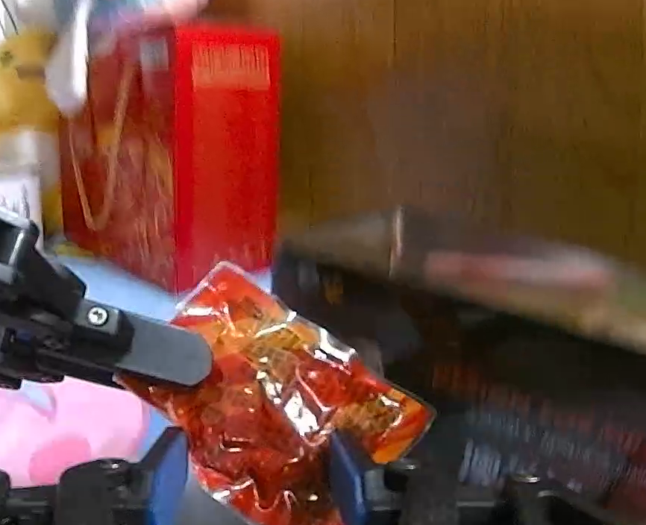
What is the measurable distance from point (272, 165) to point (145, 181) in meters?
0.101

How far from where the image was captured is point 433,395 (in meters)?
0.187

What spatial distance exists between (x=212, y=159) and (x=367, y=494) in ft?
1.062

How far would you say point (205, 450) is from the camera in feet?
0.466

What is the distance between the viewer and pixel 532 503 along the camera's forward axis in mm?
80

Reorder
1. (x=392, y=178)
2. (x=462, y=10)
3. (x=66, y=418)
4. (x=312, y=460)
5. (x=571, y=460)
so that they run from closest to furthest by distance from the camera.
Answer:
(x=312, y=460) → (x=571, y=460) → (x=66, y=418) → (x=462, y=10) → (x=392, y=178)

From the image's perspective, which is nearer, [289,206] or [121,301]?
[121,301]

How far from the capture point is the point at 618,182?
12.41 inches

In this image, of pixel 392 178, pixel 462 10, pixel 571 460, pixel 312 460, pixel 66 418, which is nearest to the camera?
pixel 312 460

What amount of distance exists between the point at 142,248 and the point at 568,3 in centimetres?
34.4

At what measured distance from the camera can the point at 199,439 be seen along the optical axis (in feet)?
0.472

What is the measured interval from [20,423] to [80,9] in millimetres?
308

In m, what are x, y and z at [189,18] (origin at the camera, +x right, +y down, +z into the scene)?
(-0.102, -0.199, 0.409)

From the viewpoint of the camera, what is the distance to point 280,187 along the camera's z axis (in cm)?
47.1

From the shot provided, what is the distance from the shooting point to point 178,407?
149mm

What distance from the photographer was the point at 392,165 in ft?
1.338

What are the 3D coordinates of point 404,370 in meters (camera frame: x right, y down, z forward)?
(0.029, 0.037, 0.192)

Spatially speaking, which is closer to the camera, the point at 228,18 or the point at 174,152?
the point at 174,152

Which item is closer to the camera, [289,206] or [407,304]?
[407,304]

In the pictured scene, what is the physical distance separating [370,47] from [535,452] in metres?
0.315

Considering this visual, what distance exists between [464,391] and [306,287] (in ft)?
0.228

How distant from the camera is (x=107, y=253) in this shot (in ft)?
1.437

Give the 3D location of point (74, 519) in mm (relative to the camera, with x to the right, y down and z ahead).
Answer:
(-36, 38, 70)
